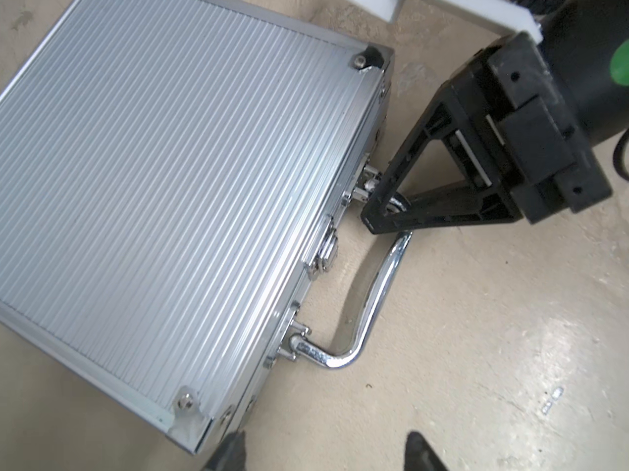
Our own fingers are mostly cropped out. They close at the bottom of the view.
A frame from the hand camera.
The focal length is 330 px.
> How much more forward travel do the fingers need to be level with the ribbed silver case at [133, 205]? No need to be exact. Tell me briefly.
About 10 centimeters, forward only.
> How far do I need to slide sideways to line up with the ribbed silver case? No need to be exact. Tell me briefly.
Around 10 centimeters to the left.
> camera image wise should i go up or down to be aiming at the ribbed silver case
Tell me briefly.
The answer is up.
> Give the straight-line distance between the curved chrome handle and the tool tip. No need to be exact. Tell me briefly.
Something like 9 centimeters.
